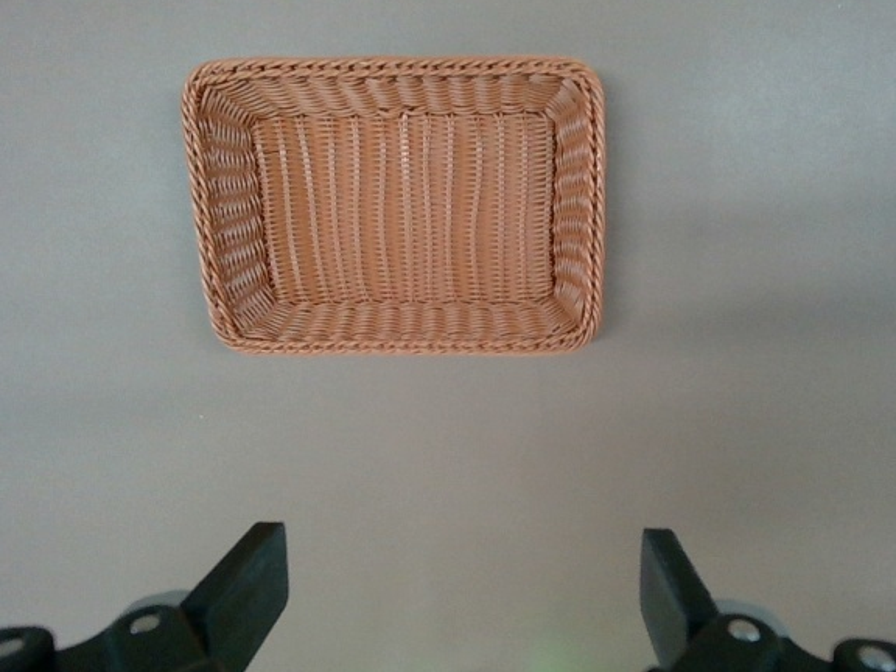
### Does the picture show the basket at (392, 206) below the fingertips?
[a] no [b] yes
a

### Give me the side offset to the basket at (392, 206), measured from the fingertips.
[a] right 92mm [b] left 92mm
b

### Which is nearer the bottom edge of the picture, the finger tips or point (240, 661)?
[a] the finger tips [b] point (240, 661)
b

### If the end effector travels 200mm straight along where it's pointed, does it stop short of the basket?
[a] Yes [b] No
a

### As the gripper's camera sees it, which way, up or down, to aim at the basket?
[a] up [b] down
a

